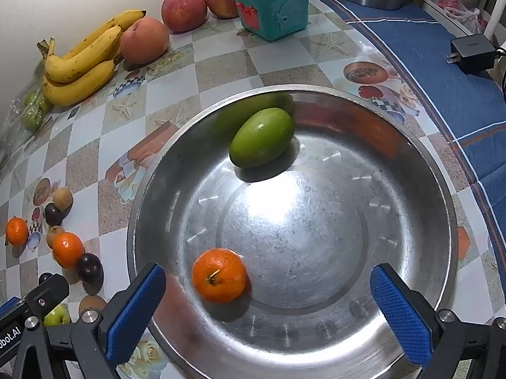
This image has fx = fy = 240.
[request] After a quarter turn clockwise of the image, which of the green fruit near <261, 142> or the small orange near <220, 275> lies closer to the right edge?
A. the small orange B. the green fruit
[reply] B.
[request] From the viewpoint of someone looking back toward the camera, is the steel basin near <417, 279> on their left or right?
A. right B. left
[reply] B.
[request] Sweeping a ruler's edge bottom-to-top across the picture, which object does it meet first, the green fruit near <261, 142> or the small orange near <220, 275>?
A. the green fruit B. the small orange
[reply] B.
